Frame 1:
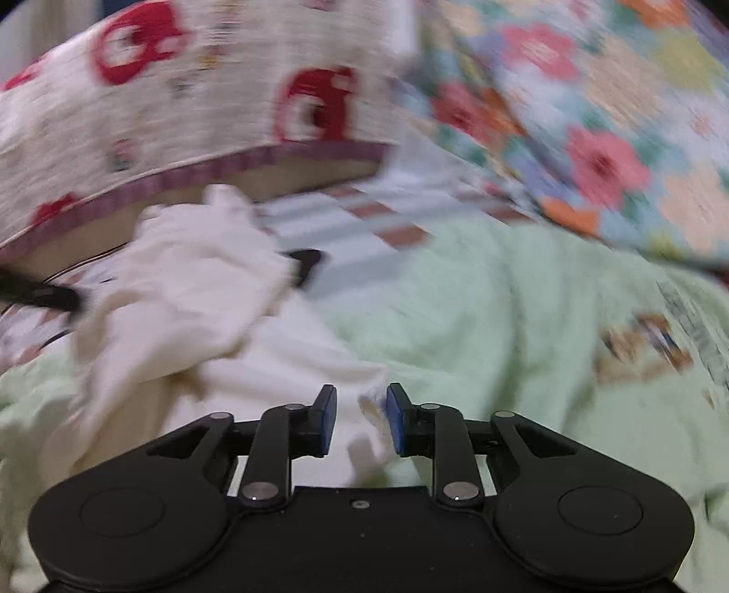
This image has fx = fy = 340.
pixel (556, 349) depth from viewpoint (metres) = 0.259
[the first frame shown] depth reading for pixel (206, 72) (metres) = 0.511
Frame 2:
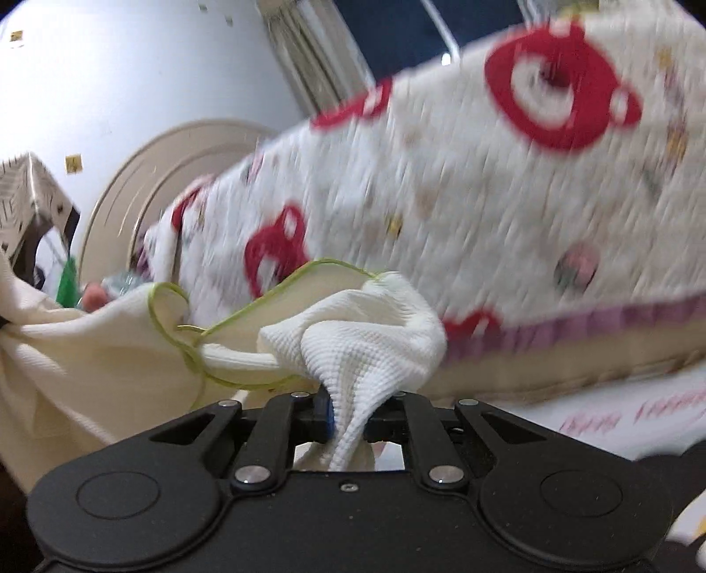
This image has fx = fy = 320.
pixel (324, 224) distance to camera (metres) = 0.540
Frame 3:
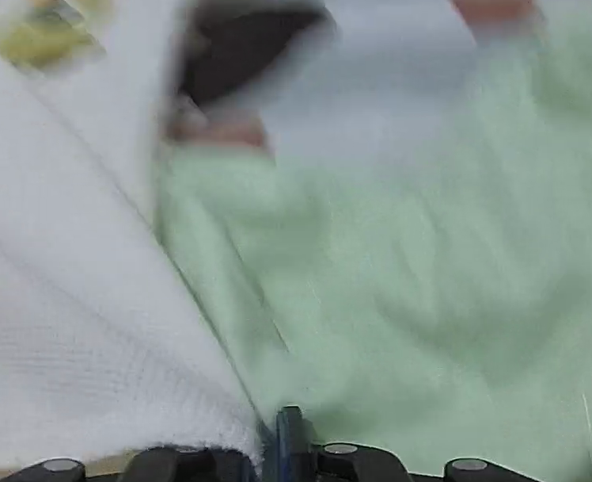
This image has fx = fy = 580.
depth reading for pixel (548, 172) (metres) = 0.177
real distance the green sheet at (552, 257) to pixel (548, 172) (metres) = 0.031
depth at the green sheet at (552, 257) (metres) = 0.161
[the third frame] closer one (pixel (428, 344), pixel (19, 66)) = pixel (428, 344)
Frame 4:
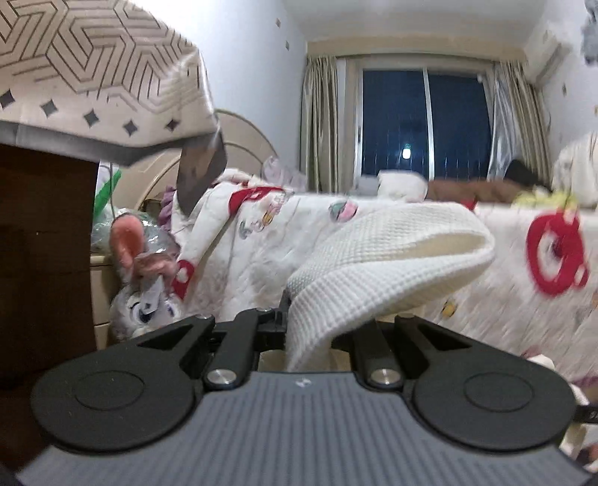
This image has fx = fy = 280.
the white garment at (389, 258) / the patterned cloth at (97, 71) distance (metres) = 0.336
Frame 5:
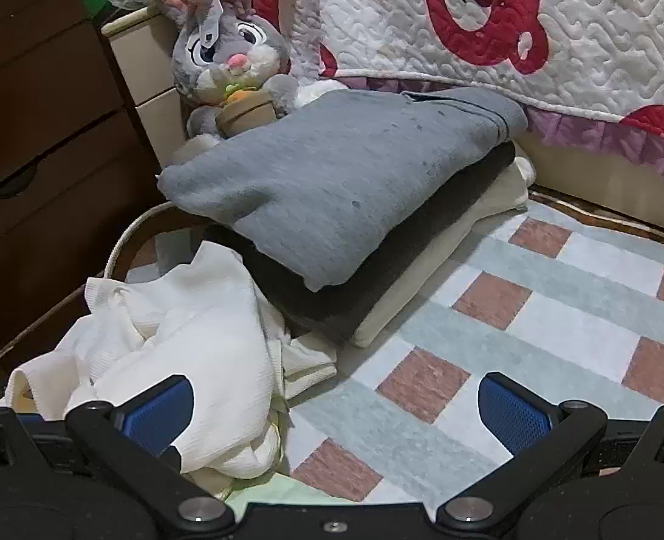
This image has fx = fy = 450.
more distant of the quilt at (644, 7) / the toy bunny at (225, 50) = toy bunny
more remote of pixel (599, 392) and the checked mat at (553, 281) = checked mat at (553, 281)
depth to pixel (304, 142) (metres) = 0.469
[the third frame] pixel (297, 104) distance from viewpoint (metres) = 0.313
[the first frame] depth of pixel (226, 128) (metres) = 0.593
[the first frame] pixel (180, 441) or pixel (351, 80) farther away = pixel (351, 80)
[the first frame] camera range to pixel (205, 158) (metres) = 0.609
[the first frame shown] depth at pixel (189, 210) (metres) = 0.577
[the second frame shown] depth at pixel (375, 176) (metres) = 0.482
